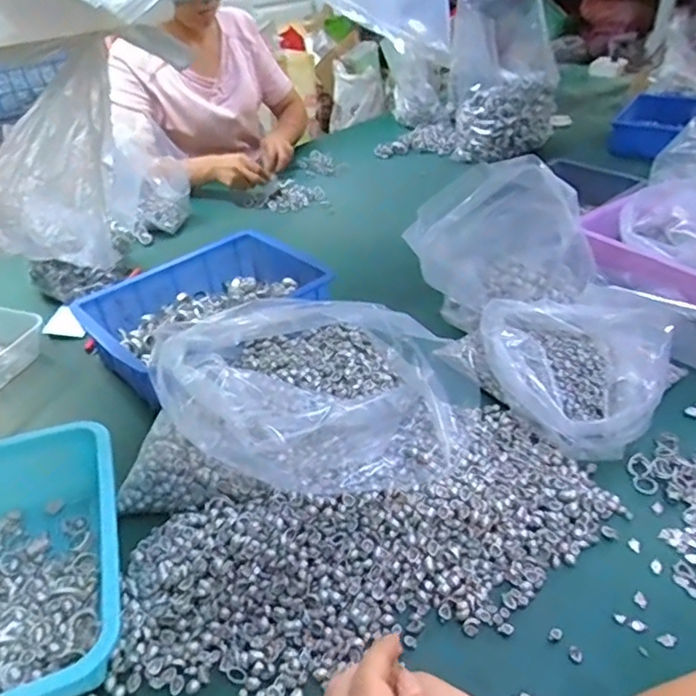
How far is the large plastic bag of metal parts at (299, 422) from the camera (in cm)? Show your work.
Edge pixels: (147, 433), (480, 399)
Real size ≈ 35.5 cm
Apparent size = √((480 - 147)² + (433 - 399)²) = 335 px
Focal length ≈ 580 px
Distance = focal length × real size / apparent size = 580 × 35.5 / 335 = 61.5 cm
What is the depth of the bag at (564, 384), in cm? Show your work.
Edge pixels: (478, 327), (673, 327)
Real size ≈ 21.5 cm
Apparent size = 673 - 478 = 195 px
Distance = focal length × real size / apparent size = 580 × 21.5 / 195 = 63.9 cm
